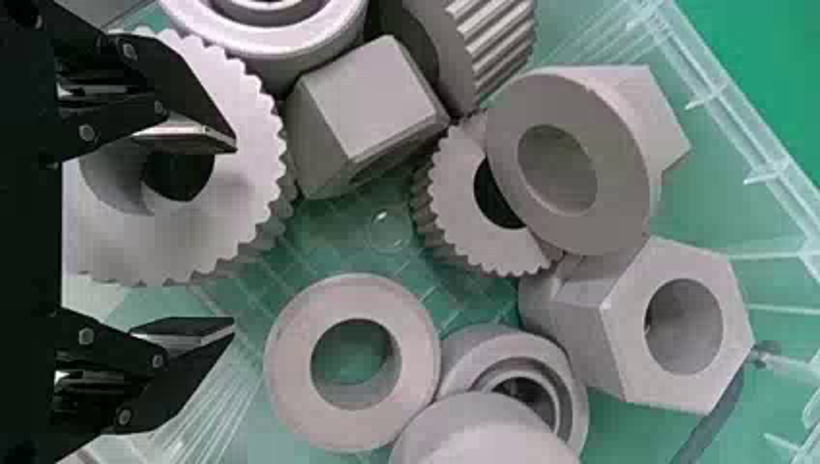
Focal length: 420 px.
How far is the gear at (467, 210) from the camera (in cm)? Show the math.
True size ≈ 8.3 cm
Edges: (439, 149), (498, 275)
Size in pixels = √((498 - 439)² + (275 - 149)²) = 139 px
Distance = focal length · true size / size in pixels = 420 · 8.3 / 139 = 25.1 cm
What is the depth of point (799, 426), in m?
0.19
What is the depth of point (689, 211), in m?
0.24
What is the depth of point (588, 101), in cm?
17.5
